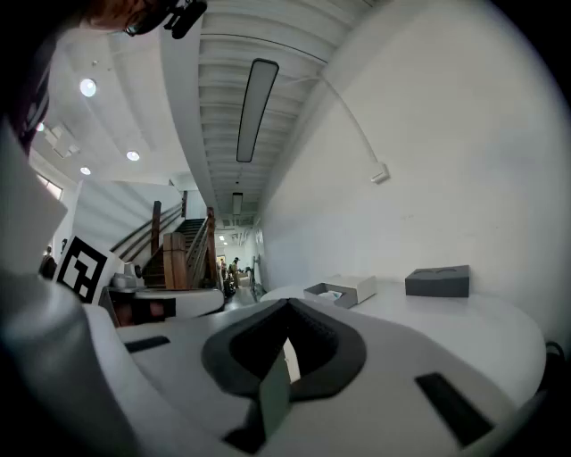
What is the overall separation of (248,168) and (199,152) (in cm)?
90.6

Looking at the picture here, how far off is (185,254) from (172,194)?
4023 millimetres

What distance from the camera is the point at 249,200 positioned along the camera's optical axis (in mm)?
3289

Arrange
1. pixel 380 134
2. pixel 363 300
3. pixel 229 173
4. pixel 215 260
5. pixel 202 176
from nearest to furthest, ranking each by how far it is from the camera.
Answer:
1. pixel 363 300
2. pixel 380 134
3. pixel 202 176
4. pixel 229 173
5. pixel 215 260

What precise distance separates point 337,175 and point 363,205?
31.9 cm

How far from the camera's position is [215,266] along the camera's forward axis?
263.1 cm

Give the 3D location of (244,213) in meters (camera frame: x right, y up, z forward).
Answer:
(-1.205, 0.493, 3.742)

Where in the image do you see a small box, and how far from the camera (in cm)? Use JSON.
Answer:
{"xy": [339, 291], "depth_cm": 59.1}

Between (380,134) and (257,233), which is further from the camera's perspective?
(257,233)

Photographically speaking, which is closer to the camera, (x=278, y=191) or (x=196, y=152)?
(x=196, y=152)

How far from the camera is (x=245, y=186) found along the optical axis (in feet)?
8.919

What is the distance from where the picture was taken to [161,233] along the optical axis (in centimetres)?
252.0

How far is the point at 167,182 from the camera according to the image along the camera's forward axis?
332.8 centimetres

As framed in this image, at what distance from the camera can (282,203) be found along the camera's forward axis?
6.402 ft

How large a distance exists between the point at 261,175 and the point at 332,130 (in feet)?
5.792

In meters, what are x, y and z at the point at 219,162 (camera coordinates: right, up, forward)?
(-1.081, 1.112, 1.906)

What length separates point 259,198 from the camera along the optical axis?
10.702 feet

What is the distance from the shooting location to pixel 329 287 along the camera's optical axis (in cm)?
65.8
